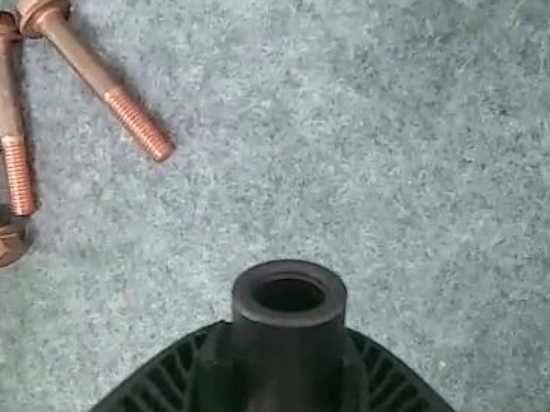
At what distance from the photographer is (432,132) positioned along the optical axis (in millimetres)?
230

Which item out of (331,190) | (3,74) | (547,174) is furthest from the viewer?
(3,74)

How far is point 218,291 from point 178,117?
66mm

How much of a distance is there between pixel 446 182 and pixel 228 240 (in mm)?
82

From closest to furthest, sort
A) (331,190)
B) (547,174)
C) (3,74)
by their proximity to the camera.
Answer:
(547,174) → (331,190) → (3,74)

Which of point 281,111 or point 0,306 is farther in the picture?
point 0,306

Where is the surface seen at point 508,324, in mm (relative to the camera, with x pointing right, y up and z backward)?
(79, -40, -225)

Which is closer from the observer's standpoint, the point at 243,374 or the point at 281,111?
the point at 243,374

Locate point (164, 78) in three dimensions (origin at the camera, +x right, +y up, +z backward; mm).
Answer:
(-40, 47, -256)

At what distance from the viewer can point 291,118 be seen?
9.58 inches

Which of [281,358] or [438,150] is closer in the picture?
[281,358]

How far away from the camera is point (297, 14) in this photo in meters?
0.24

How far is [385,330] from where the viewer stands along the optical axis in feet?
0.78

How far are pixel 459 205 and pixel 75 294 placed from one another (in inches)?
5.92

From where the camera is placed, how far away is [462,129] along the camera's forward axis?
8.93 inches

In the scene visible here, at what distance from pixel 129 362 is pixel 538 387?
0.15m

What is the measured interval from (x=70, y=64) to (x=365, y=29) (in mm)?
107

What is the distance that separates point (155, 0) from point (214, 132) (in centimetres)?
5.2

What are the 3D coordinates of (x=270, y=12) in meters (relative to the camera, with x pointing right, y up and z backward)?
(-0.001, 0.068, -0.243)

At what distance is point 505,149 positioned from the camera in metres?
0.22

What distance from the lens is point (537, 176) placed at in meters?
0.22

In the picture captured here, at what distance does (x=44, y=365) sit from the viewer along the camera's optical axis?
0.28m

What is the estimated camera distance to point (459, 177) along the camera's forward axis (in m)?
0.23
